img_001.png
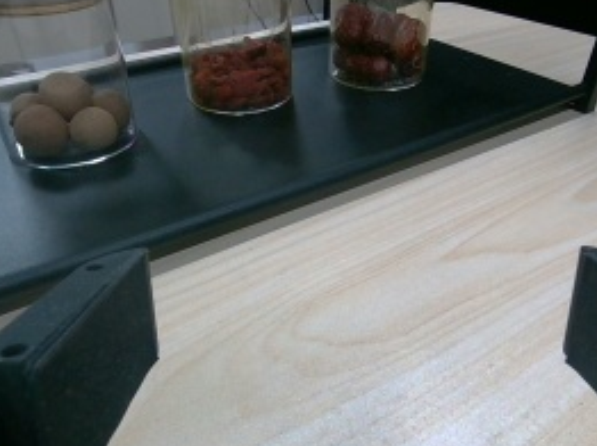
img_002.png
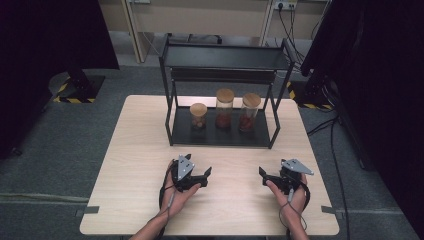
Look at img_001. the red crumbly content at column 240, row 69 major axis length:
5.8 centimeters
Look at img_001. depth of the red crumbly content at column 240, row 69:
27.4 centimeters
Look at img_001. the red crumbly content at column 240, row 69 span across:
3.6 centimeters
